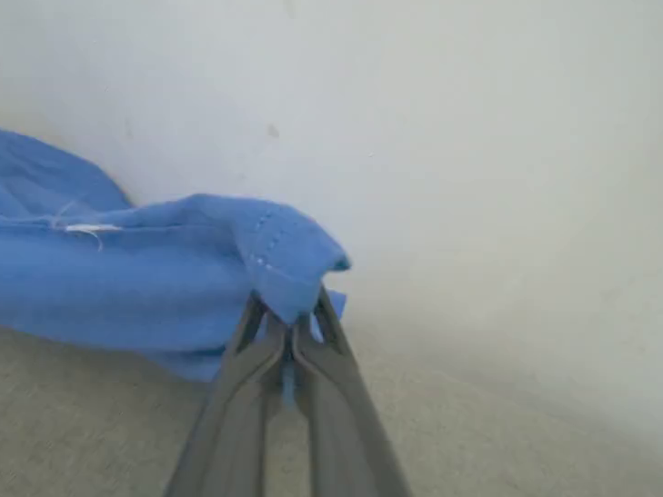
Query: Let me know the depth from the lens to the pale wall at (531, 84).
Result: 0.257 meters.
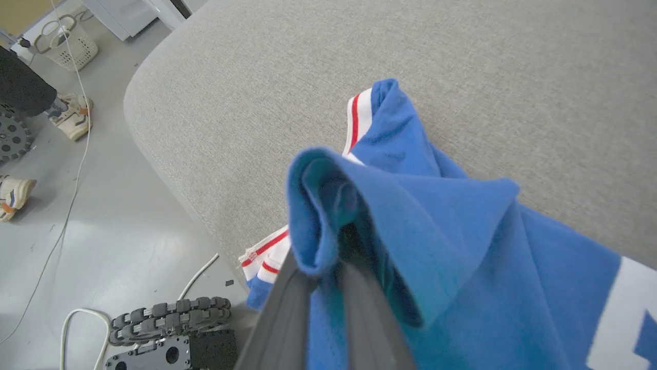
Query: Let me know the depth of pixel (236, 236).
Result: 0.237 meters.
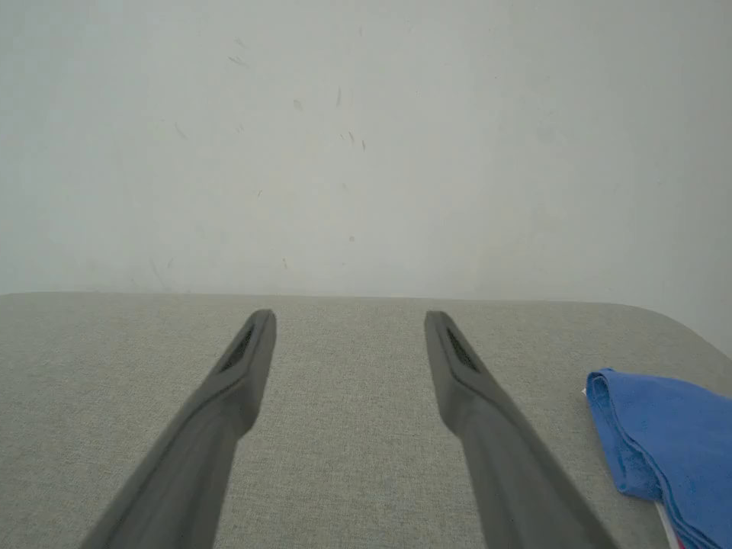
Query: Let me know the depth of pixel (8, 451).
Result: 0.271 meters.
